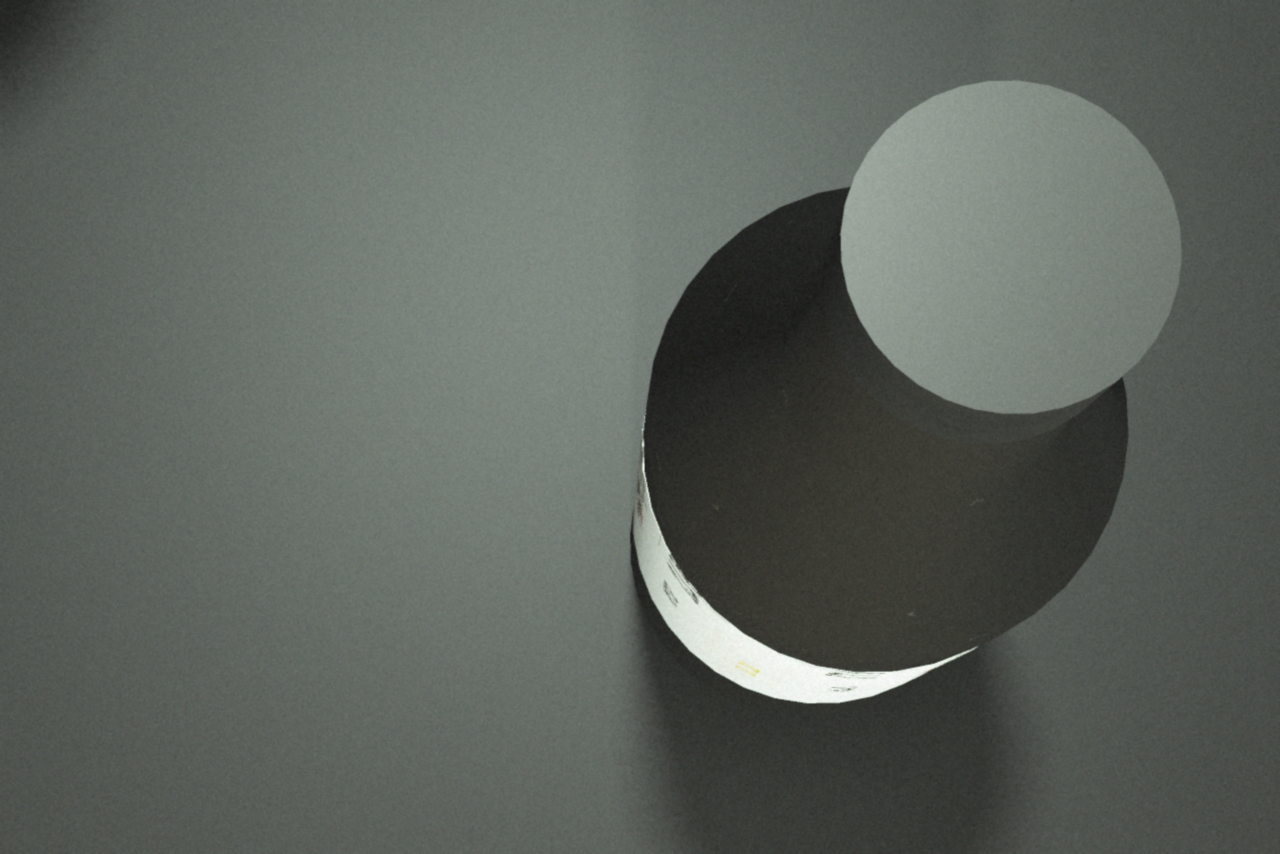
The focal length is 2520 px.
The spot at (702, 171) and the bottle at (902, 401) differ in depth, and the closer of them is the bottle at (902, 401).
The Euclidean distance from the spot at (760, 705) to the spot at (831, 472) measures 0.17 m.
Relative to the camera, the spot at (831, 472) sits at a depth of 0.27 m.
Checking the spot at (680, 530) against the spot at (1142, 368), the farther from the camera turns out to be the spot at (1142, 368).
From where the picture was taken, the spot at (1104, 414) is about 0.29 m away.
